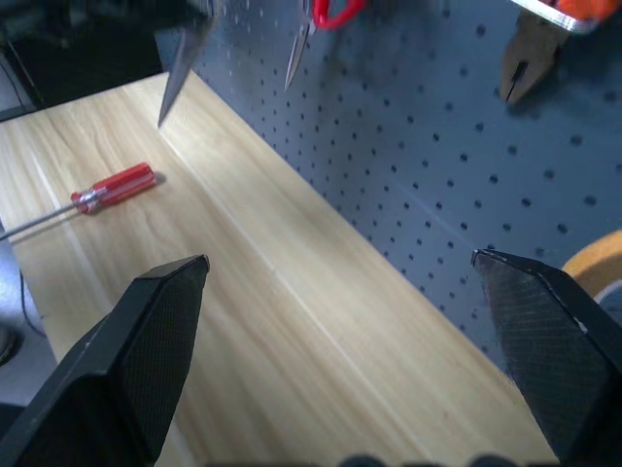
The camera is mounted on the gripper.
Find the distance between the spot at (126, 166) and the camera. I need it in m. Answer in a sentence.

In this image, the depth of the spot at (126, 166) is roughly 0.432 m.

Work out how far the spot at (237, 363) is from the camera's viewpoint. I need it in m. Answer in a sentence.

The distance from the camera to the spot at (237, 363) is 0.301 m.

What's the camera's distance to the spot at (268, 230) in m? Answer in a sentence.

The spot at (268, 230) has a depth from the camera of 0.383 m.

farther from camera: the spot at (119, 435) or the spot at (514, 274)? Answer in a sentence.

When the spot at (119, 435) and the spot at (514, 274) are compared by camera distance, the farther is the spot at (514, 274).

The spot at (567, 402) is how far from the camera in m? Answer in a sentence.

In camera coordinates, the spot at (567, 402) has a depth of 0.069 m.

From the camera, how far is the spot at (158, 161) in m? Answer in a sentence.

From the viewpoint of this photo, the spot at (158, 161) is 0.440 m away.

